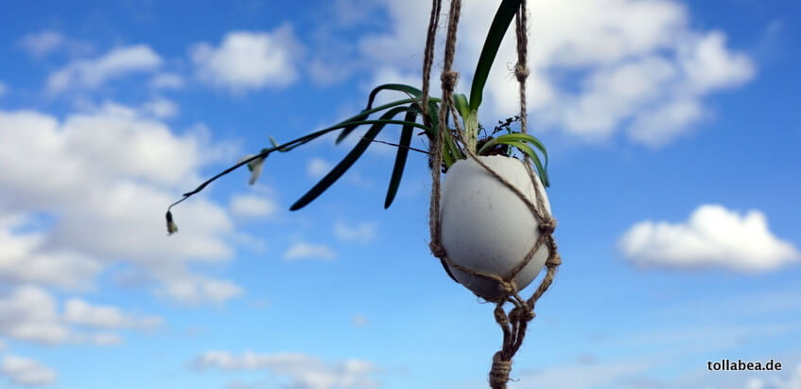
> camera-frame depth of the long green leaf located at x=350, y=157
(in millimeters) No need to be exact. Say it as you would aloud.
three hundred eighty-eight millimetres
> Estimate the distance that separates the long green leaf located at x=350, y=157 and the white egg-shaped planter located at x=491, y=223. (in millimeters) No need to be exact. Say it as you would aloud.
eighty millimetres
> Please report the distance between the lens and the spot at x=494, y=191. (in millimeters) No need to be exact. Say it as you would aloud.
three hundred thirty-eight millimetres
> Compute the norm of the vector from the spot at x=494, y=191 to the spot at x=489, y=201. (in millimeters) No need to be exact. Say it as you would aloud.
four millimetres
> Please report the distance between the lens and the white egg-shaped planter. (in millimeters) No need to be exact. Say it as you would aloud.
three hundred thirty-four millimetres
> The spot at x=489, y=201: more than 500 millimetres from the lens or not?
no
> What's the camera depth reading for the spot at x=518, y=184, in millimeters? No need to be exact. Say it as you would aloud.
three hundred forty-four millimetres
